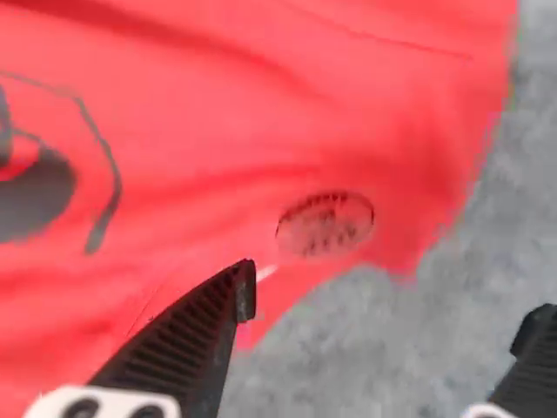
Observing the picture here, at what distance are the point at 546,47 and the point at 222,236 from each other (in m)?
0.13

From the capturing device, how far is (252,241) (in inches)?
6.34

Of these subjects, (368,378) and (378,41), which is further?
(368,378)

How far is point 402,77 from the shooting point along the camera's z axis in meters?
0.13

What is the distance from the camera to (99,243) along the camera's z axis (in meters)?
0.17

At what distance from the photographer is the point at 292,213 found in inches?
6.05

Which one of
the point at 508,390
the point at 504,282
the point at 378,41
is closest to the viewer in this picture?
the point at 508,390

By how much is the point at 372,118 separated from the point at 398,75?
0.053 ft

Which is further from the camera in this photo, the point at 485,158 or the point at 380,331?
the point at 380,331

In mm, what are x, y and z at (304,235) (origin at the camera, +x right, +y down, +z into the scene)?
(12, 12, 156)

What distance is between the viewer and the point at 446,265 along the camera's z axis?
15.9 centimetres

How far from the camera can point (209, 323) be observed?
10.2cm

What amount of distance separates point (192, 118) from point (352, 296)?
0.318 ft

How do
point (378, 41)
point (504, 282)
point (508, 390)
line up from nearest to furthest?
point (508, 390) < point (378, 41) < point (504, 282)

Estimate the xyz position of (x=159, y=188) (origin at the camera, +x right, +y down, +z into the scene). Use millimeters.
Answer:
(-45, -7, 155)

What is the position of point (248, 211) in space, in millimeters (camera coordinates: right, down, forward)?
(-10, 2, 159)

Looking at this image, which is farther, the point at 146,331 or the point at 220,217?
the point at 220,217

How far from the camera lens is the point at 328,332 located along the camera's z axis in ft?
0.57

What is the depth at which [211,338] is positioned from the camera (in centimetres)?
9.7

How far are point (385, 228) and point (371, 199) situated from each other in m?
0.01

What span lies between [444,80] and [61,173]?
146mm

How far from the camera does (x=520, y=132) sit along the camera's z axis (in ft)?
0.45
